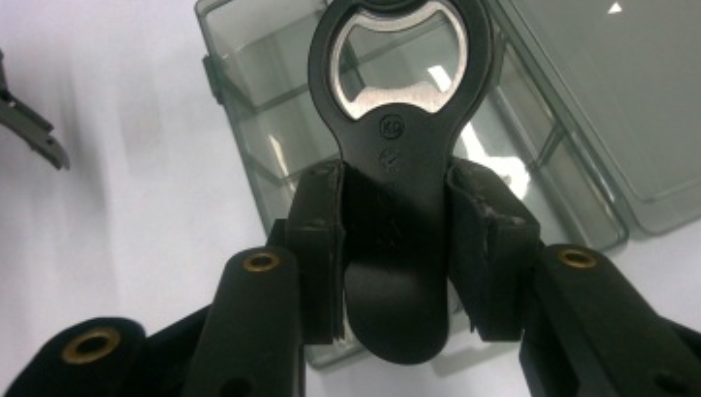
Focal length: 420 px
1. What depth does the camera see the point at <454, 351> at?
About 0.190 m.
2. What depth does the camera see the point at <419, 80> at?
About 0.232 m.
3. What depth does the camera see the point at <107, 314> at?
About 0.236 m.
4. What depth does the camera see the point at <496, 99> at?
About 0.217 m.
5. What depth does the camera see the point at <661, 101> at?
About 0.197 m.
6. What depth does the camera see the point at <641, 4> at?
About 0.212 m.
